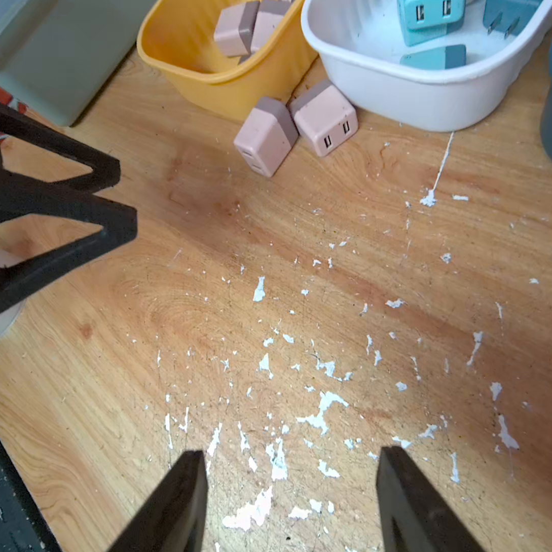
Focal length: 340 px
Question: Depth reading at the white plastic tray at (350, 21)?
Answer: The estimated depth of the white plastic tray at (350, 21) from the camera is 30.1 cm.

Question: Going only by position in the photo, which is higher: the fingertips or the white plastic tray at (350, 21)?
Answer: The white plastic tray at (350, 21) is higher in the photo.

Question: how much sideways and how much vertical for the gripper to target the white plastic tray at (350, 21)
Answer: Lining the jaws up with the white plastic tray at (350, 21) requires a translation of 5.0 cm to the right and 13.8 cm up.

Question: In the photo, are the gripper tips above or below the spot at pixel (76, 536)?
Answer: In the photo, the gripper tips are above the spot at pixel (76, 536).

